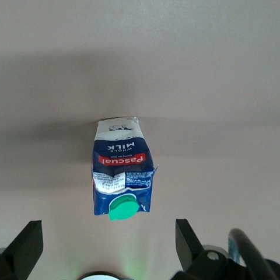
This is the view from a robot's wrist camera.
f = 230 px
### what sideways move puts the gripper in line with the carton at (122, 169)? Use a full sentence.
Taken left-right from the claw, the carton at (122, 169) is located 10 mm to the right.

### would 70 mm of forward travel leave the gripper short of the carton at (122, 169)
Yes.

